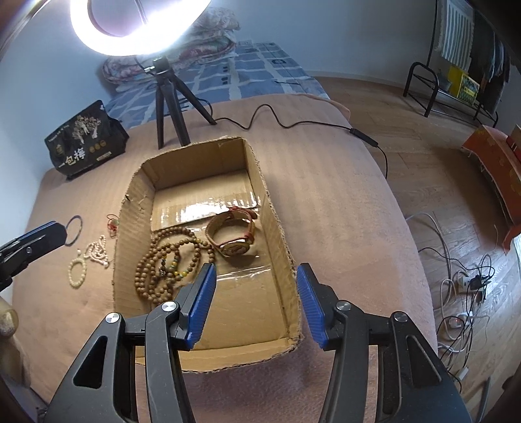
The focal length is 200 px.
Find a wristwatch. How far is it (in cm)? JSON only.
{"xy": [237, 246], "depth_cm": 21.5}
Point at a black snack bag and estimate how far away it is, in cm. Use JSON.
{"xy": [96, 128], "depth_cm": 32.2}
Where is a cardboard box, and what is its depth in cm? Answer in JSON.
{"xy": [185, 185], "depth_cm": 29.6}
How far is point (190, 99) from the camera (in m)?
0.32
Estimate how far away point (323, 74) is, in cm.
126.3
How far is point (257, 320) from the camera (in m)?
0.19
